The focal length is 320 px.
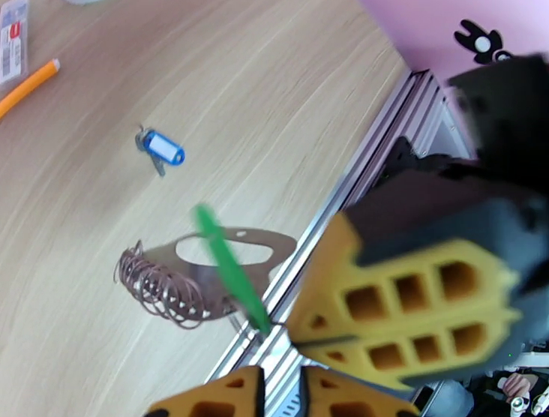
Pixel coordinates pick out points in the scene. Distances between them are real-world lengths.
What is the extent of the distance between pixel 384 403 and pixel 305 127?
0.371 meters

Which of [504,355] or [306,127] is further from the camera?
[306,127]

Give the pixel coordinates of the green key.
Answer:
[229,268]

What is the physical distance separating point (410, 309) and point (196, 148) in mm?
300

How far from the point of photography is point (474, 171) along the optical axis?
0.083 meters

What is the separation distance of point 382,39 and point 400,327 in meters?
0.565

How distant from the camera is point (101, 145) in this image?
27.7 cm

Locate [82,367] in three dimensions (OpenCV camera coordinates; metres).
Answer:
(-0.214, 0.171, 0.258)

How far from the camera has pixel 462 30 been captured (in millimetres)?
436

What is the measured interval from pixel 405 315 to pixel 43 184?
322 millimetres

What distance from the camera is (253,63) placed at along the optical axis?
1.182 ft

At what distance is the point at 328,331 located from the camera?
7.6 centimetres

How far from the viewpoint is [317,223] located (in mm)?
411

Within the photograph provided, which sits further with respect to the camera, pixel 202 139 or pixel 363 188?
pixel 363 188

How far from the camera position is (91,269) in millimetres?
272

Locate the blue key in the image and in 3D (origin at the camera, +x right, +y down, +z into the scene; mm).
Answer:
(162,148), at (-115, -61, 303)

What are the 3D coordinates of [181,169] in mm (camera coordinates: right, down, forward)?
(-98, -42, 321)

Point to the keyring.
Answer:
(162,287)

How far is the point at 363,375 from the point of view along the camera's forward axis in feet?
0.253

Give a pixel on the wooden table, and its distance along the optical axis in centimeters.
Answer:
[274, 77], 37.6 centimeters
